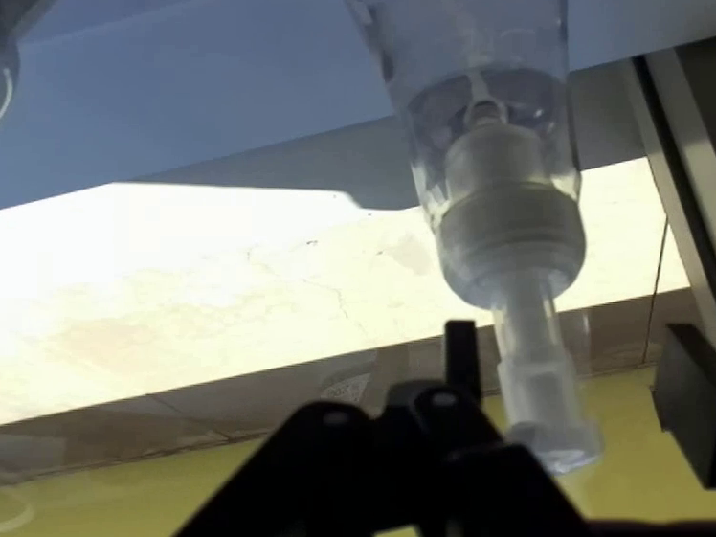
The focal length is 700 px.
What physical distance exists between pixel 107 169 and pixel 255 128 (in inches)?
3.10

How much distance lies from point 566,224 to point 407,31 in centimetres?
9.2

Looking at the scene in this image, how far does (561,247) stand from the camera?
0.608 ft

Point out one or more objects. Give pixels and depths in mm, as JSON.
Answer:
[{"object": "pump", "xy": [513, 232], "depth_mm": 187}]

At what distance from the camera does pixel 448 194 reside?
207mm

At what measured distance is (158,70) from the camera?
29.8cm

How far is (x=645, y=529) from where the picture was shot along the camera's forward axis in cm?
9.1

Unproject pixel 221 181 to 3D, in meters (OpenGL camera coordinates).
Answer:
(-0.098, 0.064, -0.534)

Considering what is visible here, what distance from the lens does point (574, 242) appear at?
0.615 feet

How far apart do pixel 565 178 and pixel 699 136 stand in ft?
0.425

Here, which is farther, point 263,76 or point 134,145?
point 134,145

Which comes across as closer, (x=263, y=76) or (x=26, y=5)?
(x=26, y=5)

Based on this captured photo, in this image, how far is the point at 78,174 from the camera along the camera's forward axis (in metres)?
0.362

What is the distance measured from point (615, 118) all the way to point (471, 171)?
283 millimetres

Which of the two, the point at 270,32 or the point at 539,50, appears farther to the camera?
the point at 270,32

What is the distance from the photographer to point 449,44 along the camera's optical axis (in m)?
0.226

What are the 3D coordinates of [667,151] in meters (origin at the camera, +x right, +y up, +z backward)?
(0.157, 0.060, -0.344)

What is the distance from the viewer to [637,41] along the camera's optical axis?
29.1cm
